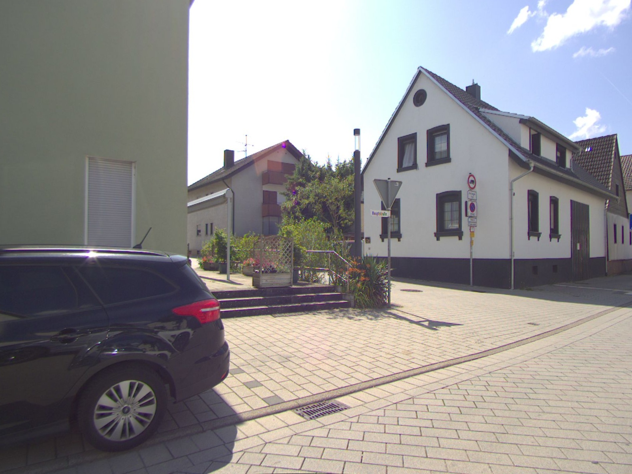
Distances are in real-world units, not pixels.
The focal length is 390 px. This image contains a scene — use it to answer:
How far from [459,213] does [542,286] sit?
3.99 metres

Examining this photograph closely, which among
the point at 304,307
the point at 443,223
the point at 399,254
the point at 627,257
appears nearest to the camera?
the point at 304,307

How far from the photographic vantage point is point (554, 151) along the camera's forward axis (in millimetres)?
19254

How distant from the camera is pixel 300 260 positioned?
37.1 ft

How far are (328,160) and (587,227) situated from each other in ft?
53.0

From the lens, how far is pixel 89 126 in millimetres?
6535

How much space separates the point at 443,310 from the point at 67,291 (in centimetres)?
807

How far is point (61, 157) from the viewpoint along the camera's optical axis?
6271mm

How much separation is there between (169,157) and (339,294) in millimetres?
5094

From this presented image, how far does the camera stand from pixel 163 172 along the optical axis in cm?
718

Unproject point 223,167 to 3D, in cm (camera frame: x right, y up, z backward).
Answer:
(-943, 679, -3925)

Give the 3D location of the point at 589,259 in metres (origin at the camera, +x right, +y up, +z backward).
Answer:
(15.61, -1.24, -22.69)

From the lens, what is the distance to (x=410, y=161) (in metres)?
18.4

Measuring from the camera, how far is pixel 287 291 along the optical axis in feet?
30.6

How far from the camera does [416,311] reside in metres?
8.86

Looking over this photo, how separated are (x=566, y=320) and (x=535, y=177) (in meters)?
10.3

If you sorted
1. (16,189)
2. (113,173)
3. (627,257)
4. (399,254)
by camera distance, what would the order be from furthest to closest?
(627,257) > (399,254) > (113,173) > (16,189)

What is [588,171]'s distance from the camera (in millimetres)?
27246

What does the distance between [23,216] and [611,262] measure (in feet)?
107

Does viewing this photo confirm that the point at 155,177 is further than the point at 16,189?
Yes

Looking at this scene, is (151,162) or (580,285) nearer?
(151,162)

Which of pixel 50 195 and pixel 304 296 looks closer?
pixel 50 195

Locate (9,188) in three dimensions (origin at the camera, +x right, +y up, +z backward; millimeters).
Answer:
(-4713, 710, -5841)
